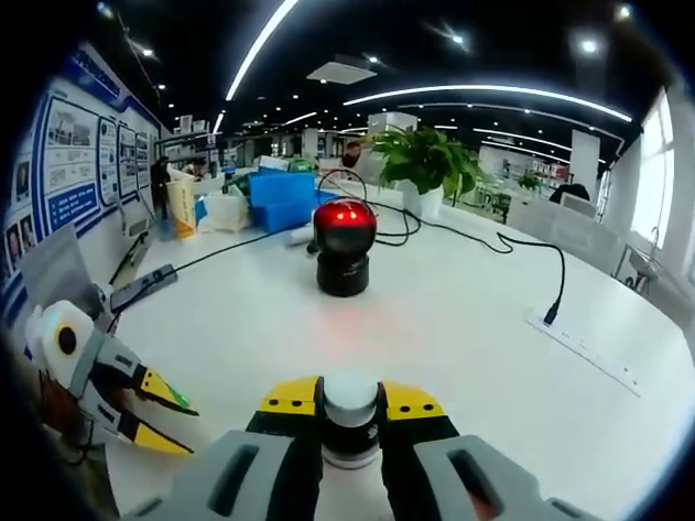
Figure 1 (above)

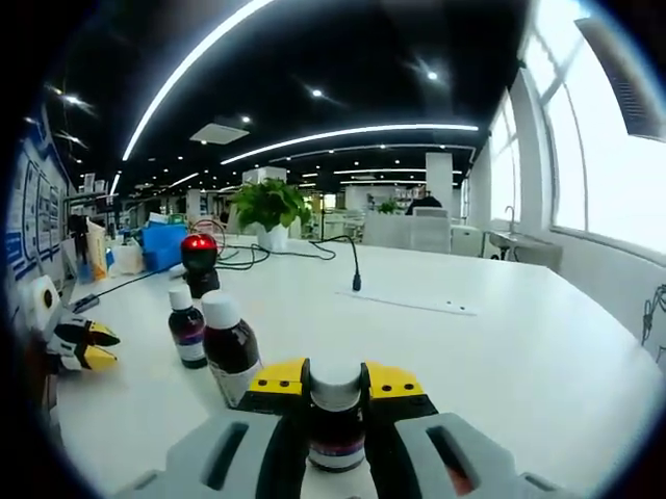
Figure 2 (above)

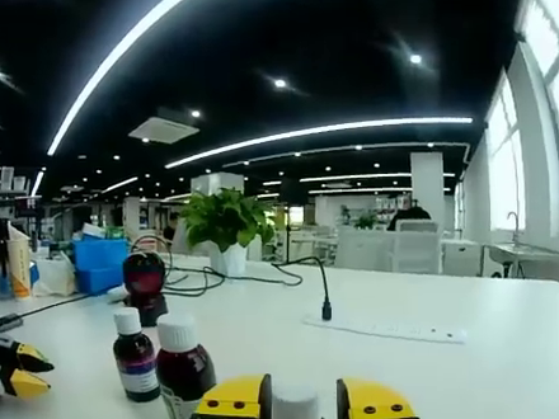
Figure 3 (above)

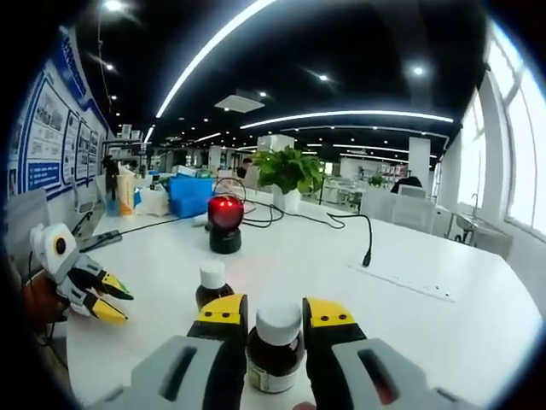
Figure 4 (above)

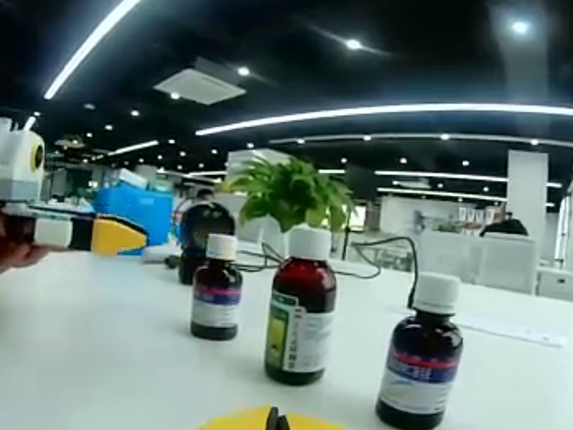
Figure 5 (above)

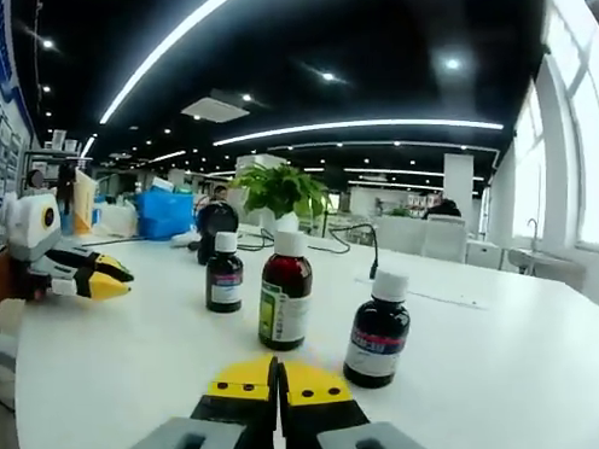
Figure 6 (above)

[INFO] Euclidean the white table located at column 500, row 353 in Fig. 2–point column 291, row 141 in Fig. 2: 193.9 inches
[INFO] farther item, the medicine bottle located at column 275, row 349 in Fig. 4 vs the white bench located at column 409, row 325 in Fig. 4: the white bench
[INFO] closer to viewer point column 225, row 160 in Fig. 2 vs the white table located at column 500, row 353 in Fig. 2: the white table located at column 500, row 353 in Fig. 2
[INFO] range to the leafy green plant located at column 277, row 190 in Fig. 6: 37.5 inches
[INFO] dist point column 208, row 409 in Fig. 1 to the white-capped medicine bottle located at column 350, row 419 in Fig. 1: 6.9 inches
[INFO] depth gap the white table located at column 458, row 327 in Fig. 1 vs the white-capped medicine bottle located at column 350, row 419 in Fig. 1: 7.7 inches
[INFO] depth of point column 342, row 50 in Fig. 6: 97.5 inches
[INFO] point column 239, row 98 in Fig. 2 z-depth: 99.6 inches
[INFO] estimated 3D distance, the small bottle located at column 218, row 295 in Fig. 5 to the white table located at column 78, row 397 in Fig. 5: 6.4 inches
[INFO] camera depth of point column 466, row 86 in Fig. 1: 104.7 inches
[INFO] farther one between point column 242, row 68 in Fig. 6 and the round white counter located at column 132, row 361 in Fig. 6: point column 242, row 68 in Fig. 6
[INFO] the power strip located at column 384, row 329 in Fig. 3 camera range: 15.9 inches
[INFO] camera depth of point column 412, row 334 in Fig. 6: 10.9 inches
